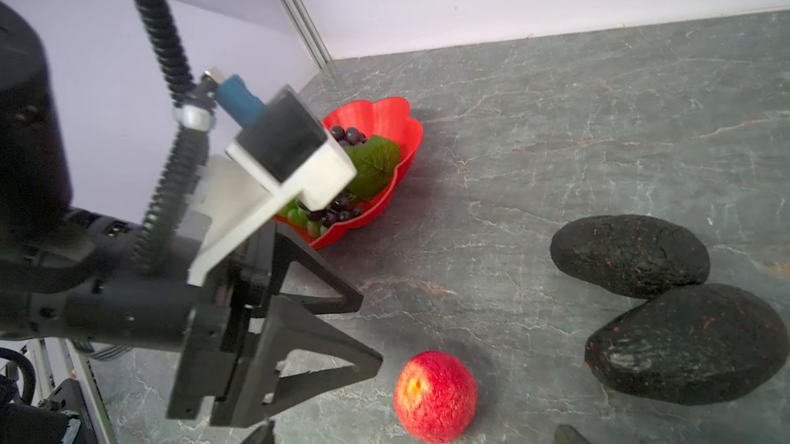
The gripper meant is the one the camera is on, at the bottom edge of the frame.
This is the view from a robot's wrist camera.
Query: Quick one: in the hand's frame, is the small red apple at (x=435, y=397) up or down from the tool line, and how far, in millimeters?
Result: 71 mm down
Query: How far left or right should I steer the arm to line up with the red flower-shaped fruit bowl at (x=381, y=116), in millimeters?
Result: 37 mm to the left
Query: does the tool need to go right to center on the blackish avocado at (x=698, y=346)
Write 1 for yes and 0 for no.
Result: 1
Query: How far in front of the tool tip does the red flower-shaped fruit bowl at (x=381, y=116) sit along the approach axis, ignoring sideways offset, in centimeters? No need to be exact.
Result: about 42 cm
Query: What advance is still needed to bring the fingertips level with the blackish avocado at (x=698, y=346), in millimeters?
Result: about 61 mm
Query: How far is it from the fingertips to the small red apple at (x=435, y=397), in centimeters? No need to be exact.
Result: about 11 cm
